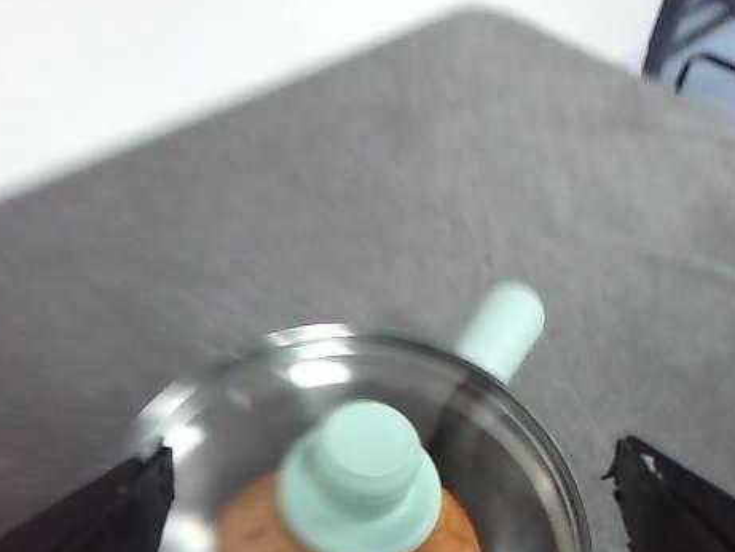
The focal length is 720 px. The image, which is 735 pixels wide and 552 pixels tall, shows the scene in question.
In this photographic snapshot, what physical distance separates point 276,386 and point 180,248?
0.283 m

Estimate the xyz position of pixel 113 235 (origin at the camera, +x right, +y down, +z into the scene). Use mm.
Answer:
(-182, -29, 531)

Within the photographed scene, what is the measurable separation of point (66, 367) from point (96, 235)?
4.79 inches

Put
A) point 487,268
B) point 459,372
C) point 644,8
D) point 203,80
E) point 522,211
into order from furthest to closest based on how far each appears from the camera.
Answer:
point 644,8
point 203,80
point 522,211
point 487,268
point 459,372

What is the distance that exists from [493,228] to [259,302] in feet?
0.658

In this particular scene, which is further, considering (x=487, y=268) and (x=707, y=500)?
(x=487, y=268)

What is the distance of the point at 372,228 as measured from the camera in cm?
56.4

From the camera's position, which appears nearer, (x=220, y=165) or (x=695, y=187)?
(x=220, y=165)

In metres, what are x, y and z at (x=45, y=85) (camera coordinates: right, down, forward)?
(-0.230, -0.137, 0.534)

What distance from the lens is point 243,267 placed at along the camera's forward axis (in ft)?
1.706

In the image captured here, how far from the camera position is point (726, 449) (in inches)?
17.37

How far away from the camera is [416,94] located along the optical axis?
0.716m

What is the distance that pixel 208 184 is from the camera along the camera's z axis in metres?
0.584

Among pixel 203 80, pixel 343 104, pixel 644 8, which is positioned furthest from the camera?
pixel 644 8

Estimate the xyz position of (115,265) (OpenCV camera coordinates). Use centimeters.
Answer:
(-17.4, -0.7, 50.9)

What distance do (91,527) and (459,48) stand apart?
2.514 ft

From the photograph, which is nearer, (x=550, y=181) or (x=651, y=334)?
(x=651, y=334)

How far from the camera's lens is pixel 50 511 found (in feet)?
0.323

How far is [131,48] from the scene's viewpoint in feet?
1.868

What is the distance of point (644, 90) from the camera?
30.12 inches

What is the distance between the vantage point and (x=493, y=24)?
33.34 inches

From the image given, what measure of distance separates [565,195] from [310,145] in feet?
0.739

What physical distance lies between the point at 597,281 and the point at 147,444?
1.276ft
